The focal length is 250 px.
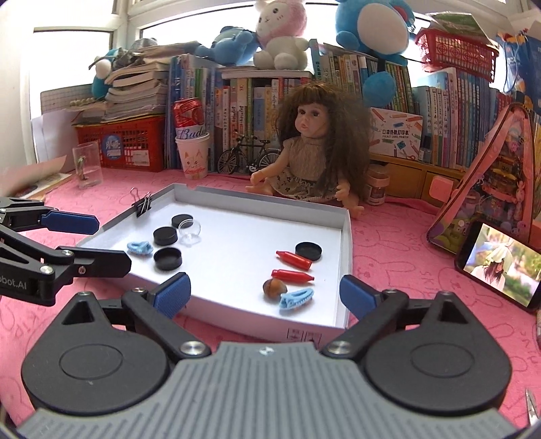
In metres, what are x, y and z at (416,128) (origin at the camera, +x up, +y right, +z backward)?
(0.180, 0.307, -0.432)

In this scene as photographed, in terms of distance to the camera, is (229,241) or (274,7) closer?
(229,241)

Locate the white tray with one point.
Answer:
(345, 236)

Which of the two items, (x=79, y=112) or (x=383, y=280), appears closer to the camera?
(x=383, y=280)

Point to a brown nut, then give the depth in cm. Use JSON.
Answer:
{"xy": [275, 288], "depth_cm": 23.6}

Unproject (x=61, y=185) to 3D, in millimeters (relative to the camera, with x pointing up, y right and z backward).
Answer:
(82, -560, -513)

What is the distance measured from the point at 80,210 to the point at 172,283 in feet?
1.385

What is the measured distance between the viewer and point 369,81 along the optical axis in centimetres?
44.1

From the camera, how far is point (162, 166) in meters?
0.618

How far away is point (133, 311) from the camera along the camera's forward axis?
0.233ft

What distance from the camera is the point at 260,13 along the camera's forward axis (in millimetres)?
519

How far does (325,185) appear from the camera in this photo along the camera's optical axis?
444mm

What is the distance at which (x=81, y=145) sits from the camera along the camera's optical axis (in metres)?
0.474

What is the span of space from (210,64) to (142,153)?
29.5 cm

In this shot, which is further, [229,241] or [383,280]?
[229,241]

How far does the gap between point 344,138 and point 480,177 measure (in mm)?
232

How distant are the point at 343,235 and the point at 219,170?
14.43 inches

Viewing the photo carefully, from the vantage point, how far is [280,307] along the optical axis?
0.223 metres

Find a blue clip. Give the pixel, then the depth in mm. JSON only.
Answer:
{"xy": [298, 299], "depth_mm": 227}

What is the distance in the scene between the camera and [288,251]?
31.6 centimetres
